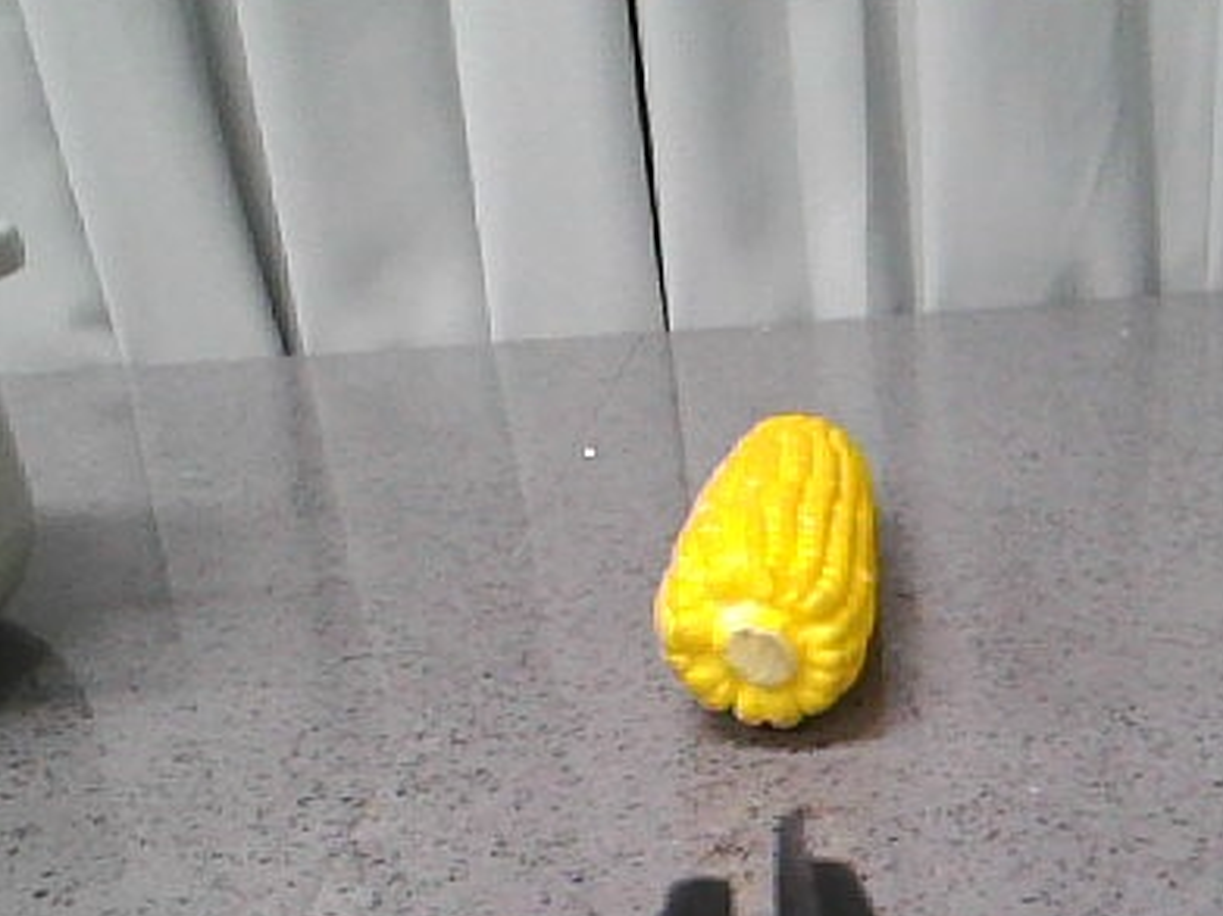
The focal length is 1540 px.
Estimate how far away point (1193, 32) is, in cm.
71.1
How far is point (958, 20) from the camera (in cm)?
71.1
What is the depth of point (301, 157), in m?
0.761
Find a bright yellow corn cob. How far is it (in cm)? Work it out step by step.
Pixel: (771, 583)
Edges: (684, 531), (874, 604)
Apparent size = sqrt((874 - 684)^2 + (604 - 531)^2) = 204 px
Physical size: about 5.0 cm
Depth = focal length * physical size / apparent size = 1540 * 5.0 / 204 = 37.7 cm
